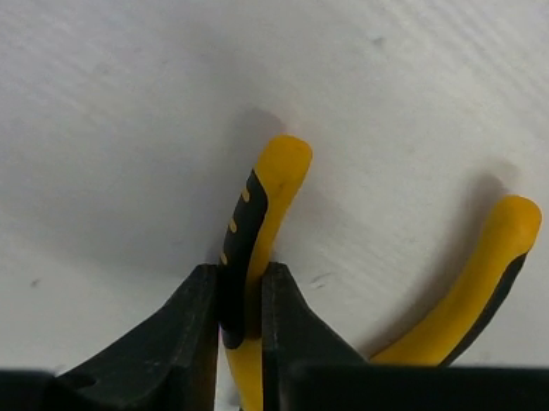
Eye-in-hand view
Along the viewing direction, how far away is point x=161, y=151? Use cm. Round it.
I'd estimate 14 centimetres.

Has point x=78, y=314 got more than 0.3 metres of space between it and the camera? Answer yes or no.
no

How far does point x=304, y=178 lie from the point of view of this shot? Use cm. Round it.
That's 15 centimetres.

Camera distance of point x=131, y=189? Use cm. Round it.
Close to 15 centimetres.

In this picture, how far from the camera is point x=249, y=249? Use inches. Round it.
Somewhere near 5 inches.

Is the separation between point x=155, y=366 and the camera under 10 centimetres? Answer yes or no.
yes

